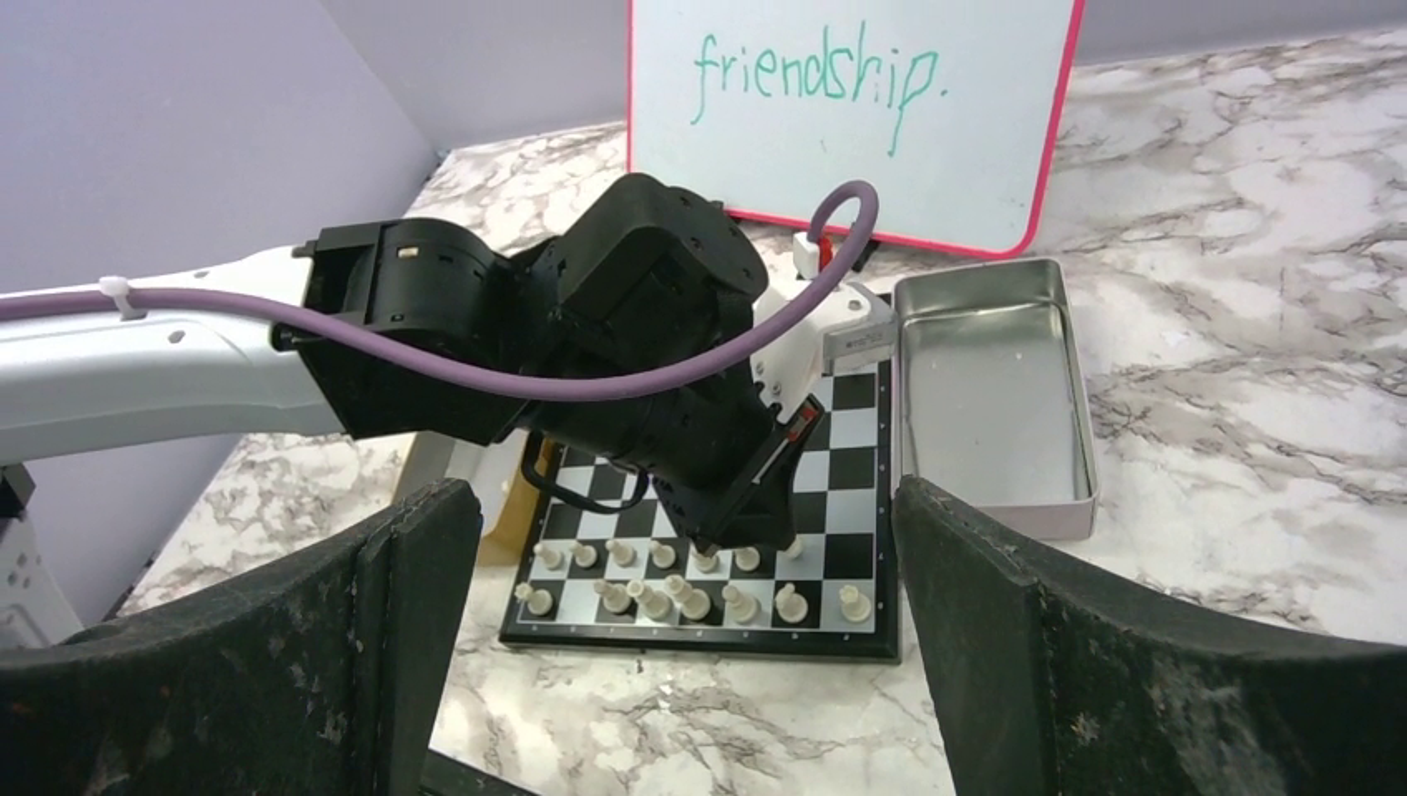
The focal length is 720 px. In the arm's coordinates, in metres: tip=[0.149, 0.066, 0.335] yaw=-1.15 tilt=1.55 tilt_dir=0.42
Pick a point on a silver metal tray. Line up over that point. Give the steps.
Silver metal tray: pixel (996, 382)
Where the gripper would land: (909, 787)
Gap right in the picture ≈ 0.106 m
Gap up in the picture ≈ 0.246 m
Picture right, in the arm's axes = (cos(yaw), sin(yaw)) = (cos(-1.15), sin(-1.15)) = (0.408, -0.913)
Picture up, in the arm's axes = (-sin(yaw), cos(yaw)) = (0.913, 0.408)
Move = gap right * picture right + gap up * picture up = 0.106 * (0.408, -0.913) + 0.246 * (0.913, 0.408) = (0.268, 0.004) m
New position = tip + move = (0.149, 0.066) + (0.268, 0.004) = (0.417, 0.070) m
Distance to move = sqrt(0.268^2 + 0.004^2) = 0.268 m
Already lined up (within 0.02 m)? 0.268 >= 0.02, so no
